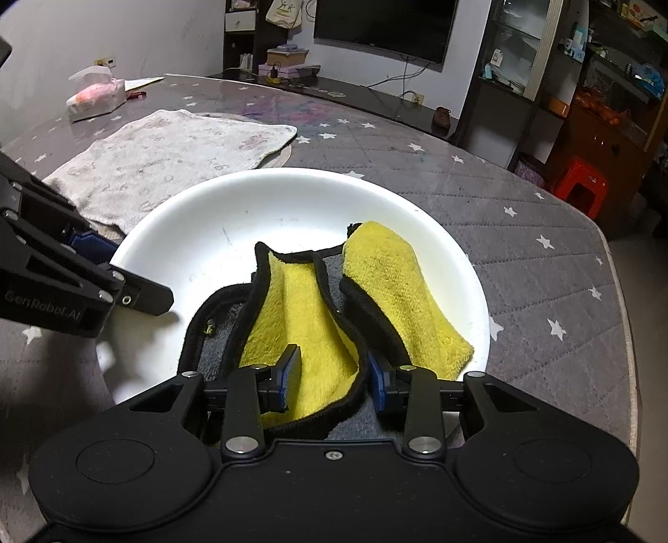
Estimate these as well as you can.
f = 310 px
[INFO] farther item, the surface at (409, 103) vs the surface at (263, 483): The surface at (409, 103).
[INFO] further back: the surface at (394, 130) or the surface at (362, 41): The surface at (362, 41).
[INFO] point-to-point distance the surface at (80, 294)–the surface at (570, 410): 29.5 centimeters.
